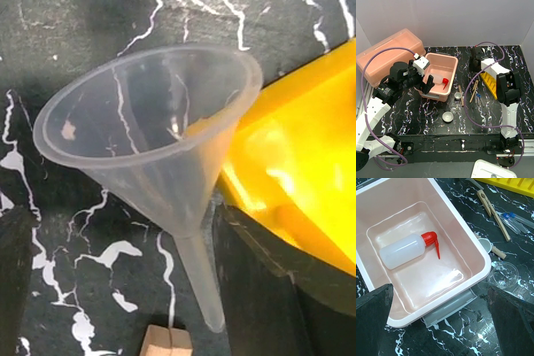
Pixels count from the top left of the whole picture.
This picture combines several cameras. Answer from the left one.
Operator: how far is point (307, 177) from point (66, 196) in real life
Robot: roughly 8.2 centimeters
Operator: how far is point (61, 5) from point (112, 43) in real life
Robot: roughly 2.0 centimeters
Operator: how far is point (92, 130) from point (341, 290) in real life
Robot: roughly 10.0 centimeters
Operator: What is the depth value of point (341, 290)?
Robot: roughly 8.3 centimeters
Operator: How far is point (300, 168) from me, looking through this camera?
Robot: roughly 16.5 centimeters
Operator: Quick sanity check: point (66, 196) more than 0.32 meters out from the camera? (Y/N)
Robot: N
